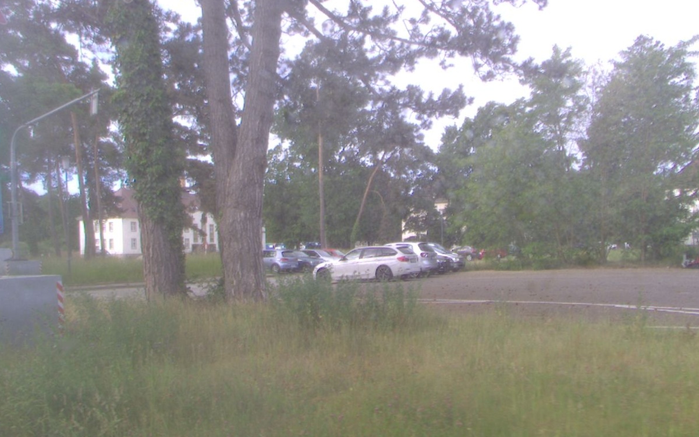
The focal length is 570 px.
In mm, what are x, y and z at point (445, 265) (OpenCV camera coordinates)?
(4531, 2137, 26785)

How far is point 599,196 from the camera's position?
2579 cm

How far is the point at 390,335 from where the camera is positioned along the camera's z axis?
6999 millimetres

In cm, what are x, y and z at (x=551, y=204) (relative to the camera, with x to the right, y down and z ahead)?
(1003, -65, 2842)

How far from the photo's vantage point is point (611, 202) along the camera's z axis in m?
26.4

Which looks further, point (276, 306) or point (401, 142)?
point (401, 142)

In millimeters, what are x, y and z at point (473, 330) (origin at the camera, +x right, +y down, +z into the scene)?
(1518, 1317, 6898)

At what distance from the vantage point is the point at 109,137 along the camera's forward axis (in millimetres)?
59748

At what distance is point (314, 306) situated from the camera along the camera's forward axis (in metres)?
7.31

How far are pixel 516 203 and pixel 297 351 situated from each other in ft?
78.6

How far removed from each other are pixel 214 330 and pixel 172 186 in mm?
3437

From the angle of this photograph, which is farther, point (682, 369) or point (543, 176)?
point (543, 176)

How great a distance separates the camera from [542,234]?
83.9ft

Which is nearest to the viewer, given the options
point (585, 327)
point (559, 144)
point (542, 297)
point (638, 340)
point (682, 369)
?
point (682, 369)

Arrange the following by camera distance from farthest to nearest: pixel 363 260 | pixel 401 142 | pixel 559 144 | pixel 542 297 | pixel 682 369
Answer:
1. pixel 559 144
2. pixel 363 260
3. pixel 401 142
4. pixel 542 297
5. pixel 682 369

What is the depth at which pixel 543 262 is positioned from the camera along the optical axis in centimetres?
2661

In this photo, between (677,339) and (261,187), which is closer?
(677,339)

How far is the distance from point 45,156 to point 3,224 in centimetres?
6290

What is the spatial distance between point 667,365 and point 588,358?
0.69m

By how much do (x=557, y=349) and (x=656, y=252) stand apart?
2392 centimetres

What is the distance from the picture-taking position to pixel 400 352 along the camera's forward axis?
19.6 feet

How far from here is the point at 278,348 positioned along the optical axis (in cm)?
629

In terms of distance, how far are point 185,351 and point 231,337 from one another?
65cm
